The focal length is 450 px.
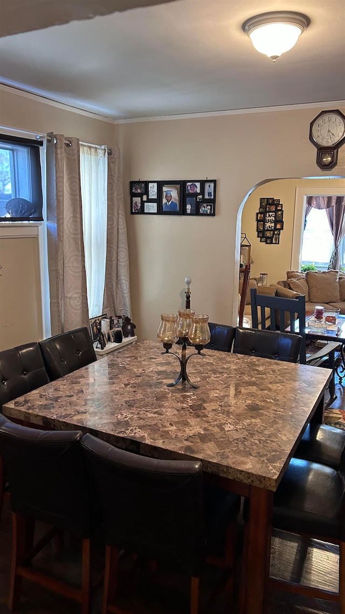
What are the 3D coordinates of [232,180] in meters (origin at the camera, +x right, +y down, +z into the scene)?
(0.55, -1.15, 4.12)

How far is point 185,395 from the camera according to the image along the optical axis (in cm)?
221

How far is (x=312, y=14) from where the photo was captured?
2.05m

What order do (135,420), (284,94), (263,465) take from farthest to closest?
1. (284,94)
2. (135,420)
3. (263,465)

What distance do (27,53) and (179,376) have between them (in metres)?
2.05

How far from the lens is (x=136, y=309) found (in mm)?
4867

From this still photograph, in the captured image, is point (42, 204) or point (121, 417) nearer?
point (121, 417)

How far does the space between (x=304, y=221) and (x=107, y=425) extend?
6.93m

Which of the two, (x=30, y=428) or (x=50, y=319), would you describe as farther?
(x=50, y=319)

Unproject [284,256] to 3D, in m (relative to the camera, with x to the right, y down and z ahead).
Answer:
(1.96, -0.88, 7.90)

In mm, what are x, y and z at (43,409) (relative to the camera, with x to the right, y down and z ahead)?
(-579, 460, 2037)

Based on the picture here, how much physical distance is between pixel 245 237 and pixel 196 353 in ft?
17.8

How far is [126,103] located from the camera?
382cm

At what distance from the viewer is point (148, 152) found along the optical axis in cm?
447

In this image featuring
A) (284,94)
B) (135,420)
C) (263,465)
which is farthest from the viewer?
(284,94)

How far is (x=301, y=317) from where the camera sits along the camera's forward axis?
12.3 ft

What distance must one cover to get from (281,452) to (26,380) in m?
1.47

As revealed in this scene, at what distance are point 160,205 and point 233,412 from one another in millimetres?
2910

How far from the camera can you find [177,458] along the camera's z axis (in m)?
1.66

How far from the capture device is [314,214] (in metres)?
8.49

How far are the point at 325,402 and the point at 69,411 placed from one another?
114 inches

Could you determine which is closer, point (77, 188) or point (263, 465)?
point (263, 465)

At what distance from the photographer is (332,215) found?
8312 mm
